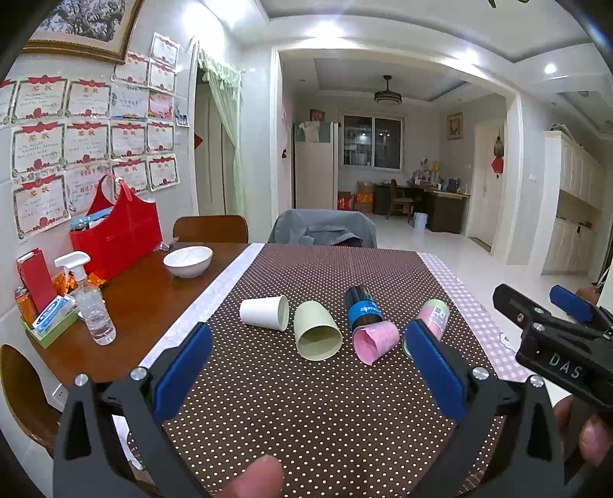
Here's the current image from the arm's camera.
Prompt: With axes x right, y down, z forward, give the vector in meters that goes from the camera to the white paper cup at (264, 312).
Response: (-0.084, 0.106, 0.444)

